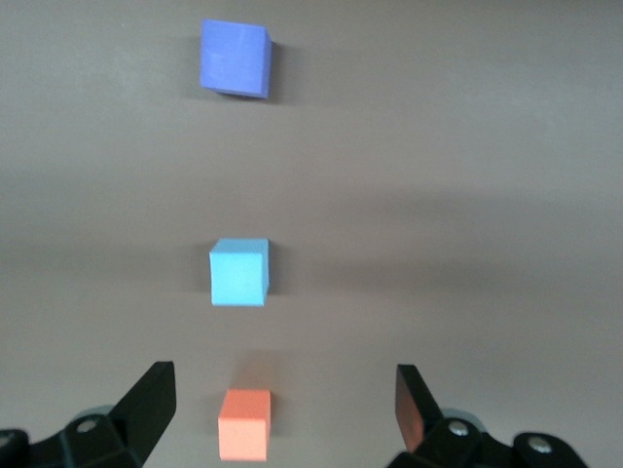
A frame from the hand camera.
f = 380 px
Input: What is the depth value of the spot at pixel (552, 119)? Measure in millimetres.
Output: 440
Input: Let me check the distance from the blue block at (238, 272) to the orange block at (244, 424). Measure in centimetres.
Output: 20.9
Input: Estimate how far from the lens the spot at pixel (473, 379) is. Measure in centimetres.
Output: 53.2
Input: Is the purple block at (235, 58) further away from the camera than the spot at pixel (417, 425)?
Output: yes
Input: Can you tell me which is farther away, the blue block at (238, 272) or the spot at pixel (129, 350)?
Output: spot at pixel (129, 350)
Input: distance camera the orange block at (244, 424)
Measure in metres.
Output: 0.478
